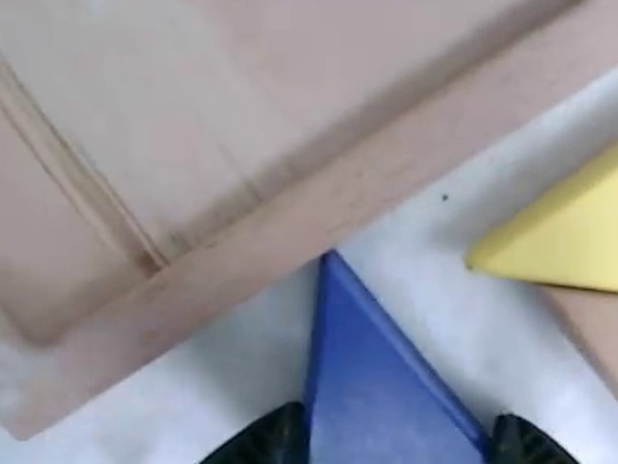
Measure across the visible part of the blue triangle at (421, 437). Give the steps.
True size ≈ 3.1 cm
Endpoints: (309, 426), (483, 444)
Apparent size = √((483 - 309)² + (444 - 426)²) = 175 px
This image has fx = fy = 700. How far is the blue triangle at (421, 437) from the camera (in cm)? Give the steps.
Depth = focal length × true size / apparent size = 700 × 3.1 / 175 = 12.4 cm
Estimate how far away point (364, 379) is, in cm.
11.8
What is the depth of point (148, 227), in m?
0.11
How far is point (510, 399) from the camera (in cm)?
12.4
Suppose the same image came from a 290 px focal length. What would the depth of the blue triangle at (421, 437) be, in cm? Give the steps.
Depth = focal length × true size / apparent size = 290 × 3.1 / 175 = 5.1 cm
